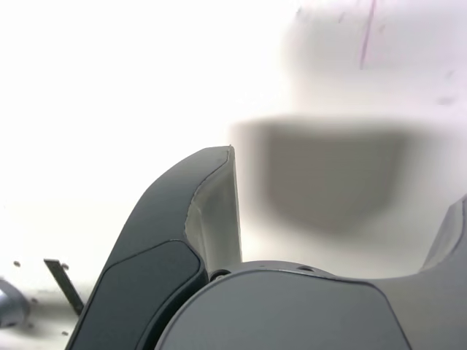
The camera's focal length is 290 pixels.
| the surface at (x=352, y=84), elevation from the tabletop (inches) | 0.0 |
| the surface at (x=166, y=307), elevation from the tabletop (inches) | 5.9 |
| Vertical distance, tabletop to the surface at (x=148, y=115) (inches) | 0.0 |
